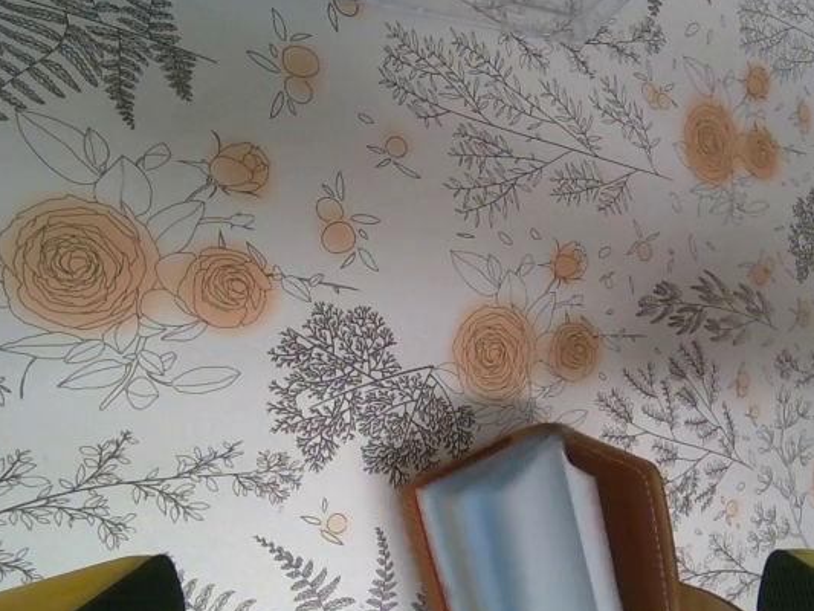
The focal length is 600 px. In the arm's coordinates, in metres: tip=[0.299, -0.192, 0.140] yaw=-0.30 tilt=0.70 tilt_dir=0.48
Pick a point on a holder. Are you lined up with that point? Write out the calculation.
Holder: at (536, 593)
Going straight down, the gripper lands at: (276, 472)
Gap right in the image ~ 0.077 m
Gap up in the image ~ -0.042 m
Image right, in the arm's axes = (cos(yaw), sin(yaw)) = (cos(-0.30), sin(-0.30)) = (0.955, -0.296)
Image up, in the arm's axes = (-sin(yaw), cos(yaw)) = (0.296, 0.955)
Move = gap right * image right + gap up * image up = 0.077 * (0.955, -0.296) + (-0.042) * (0.296, 0.955) = (0.061, -0.063) m
New position = tip + move = (0.299, -0.192) + (0.061, -0.063) = (0.360, -0.255) m
Length of the move = sqrt(0.061**2 + (-0.063)**2) = 0.088 m
Lined up (within 0.02 m)? 0.088 >= 0.02, so no
